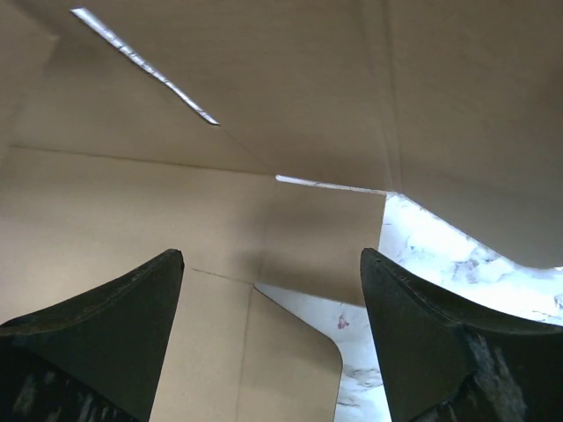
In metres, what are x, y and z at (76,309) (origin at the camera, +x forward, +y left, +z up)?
(0.086, 0.052, -0.024)

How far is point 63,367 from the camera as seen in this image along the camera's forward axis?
0.070 m

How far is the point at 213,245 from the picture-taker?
236 millimetres

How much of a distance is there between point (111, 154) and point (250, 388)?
0.627 feet

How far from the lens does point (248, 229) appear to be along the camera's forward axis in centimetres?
23.1

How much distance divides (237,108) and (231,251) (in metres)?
0.113

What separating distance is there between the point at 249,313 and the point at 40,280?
172 millimetres

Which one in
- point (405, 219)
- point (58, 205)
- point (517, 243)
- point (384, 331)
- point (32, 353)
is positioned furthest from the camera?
point (58, 205)

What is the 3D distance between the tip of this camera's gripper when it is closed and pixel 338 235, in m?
0.080

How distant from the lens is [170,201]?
243 millimetres

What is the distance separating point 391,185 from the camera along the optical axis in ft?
0.636

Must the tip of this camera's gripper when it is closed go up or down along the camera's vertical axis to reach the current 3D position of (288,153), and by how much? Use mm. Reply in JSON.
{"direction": "up", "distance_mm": 51}

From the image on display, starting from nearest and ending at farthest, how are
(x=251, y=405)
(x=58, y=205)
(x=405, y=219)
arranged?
(x=405, y=219)
(x=251, y=405)
(x=58, y=205)

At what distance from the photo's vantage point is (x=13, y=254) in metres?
0.274

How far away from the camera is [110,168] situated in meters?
0.254

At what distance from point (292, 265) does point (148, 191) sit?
0.116 metres

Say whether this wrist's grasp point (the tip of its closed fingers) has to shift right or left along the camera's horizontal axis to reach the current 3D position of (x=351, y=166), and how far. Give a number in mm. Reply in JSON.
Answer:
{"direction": "right", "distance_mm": 41}

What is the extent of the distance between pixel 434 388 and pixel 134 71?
0.473 ft

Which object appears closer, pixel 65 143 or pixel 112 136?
pixel 112 136

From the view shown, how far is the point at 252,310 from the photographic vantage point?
231 millimetres

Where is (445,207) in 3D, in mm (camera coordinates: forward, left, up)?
(188, -89, 3)

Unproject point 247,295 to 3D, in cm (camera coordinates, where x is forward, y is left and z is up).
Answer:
(23.2, 2.4, -5.6)

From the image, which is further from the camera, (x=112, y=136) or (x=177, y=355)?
(x=177, y=355)

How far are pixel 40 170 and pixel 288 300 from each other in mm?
218

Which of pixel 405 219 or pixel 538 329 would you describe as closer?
pixel 538 329

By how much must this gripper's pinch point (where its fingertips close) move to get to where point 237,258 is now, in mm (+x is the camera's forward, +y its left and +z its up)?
(83, 25, -11)

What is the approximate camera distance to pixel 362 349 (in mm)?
217
